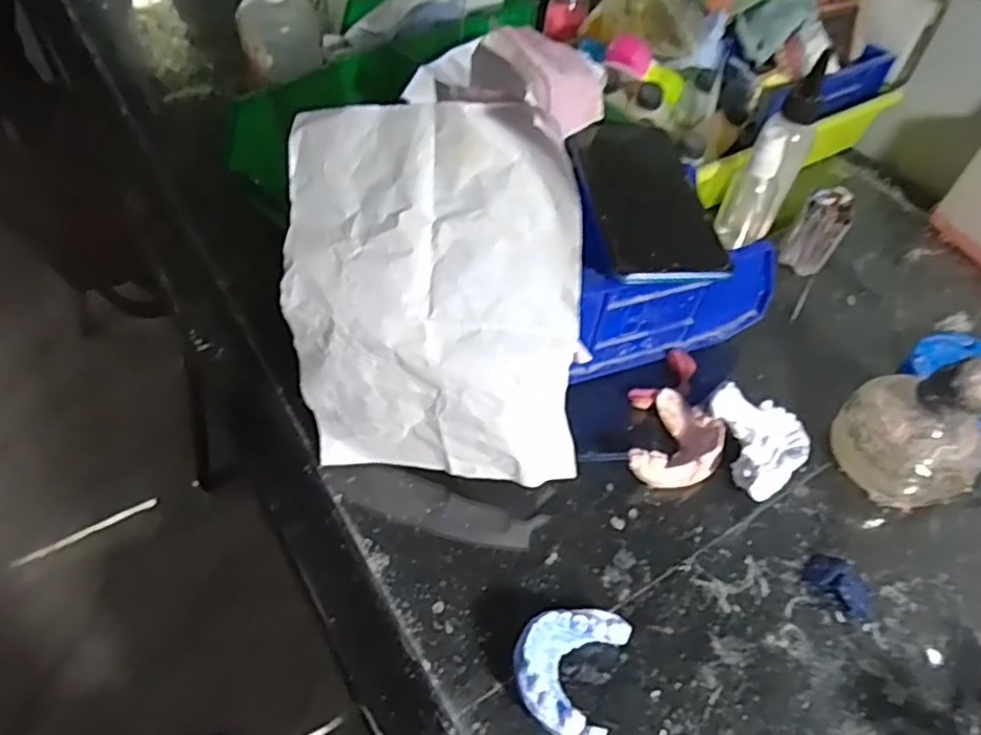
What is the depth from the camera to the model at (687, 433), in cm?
41.5
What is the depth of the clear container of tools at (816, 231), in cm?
52.9
